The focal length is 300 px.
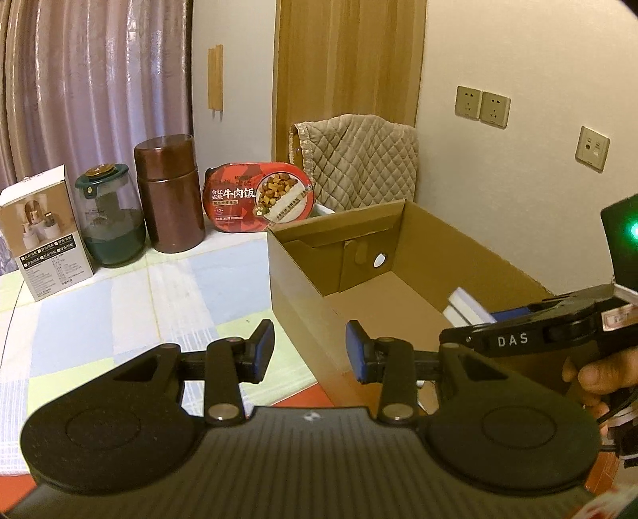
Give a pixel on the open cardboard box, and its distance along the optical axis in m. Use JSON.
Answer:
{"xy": [302, 279], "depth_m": 0.259}

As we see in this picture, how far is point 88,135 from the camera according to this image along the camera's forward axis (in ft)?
3.028

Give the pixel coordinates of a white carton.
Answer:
(43, 239)

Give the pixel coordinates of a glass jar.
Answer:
(109,220)

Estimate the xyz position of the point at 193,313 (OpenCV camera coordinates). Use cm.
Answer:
(-16.2, 7.9, 38.0)

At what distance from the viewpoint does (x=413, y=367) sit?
0.082 meters

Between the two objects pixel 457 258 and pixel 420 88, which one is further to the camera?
pixel 420 88

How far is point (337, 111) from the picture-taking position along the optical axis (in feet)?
2.196

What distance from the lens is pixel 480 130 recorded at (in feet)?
2.249

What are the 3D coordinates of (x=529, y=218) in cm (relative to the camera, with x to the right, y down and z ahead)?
(58.4, -9.8, 64.3)

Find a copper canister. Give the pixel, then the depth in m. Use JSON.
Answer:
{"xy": [170, 196], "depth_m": 0.448}

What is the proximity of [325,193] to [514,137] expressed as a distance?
0.535 metres

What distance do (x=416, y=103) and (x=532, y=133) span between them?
0.384m

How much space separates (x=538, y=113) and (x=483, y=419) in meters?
0.814

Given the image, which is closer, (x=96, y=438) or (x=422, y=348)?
(x=96, y=438)

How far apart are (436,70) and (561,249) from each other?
629mm

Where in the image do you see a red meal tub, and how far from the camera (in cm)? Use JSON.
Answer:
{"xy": [259, 197], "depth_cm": 54.1}

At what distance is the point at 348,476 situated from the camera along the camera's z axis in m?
0.042

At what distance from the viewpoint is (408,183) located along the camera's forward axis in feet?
2.744

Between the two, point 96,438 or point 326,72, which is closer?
point 96,438

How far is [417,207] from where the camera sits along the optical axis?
392 millimetres

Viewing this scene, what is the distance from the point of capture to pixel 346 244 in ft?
1.265

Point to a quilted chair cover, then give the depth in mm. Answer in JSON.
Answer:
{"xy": [359, 159], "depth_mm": 707}
